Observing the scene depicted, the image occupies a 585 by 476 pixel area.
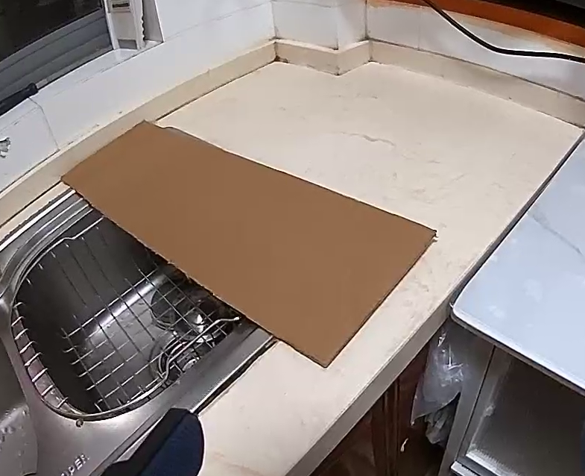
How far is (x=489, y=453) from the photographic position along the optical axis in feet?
1.713

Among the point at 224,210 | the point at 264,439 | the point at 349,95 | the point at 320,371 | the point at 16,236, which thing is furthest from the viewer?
the point at 349,95

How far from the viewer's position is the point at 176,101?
735 millimetres

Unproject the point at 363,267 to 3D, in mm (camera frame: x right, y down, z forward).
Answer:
(62, 26, 397)

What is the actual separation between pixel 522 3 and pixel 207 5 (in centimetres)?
49.4

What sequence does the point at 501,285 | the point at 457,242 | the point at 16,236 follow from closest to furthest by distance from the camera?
the point at 501,285 → the point at 457,242 → the point at 16,236

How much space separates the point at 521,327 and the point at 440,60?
1.643ft

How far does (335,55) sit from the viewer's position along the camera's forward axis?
0.732 meters

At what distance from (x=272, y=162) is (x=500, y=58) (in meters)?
0.370

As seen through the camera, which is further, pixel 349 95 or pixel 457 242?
pixel 349 95

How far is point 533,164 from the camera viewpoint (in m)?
0.494

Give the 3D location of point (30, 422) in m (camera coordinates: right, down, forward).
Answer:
(-0.259, 0.161, 0.361)

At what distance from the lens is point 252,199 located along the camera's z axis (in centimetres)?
50.0

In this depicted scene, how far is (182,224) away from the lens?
1.609 feet

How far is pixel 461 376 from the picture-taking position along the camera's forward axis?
424 millimetres

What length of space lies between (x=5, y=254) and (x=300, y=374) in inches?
18.03

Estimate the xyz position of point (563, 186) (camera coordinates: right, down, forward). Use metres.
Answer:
(0.308, -0.067, 0.461)

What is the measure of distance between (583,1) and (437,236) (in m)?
0.378

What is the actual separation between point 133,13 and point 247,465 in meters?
0.650

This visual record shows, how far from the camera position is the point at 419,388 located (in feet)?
1.534

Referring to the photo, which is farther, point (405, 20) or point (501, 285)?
point (405, 20)

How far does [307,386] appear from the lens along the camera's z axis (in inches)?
12.95
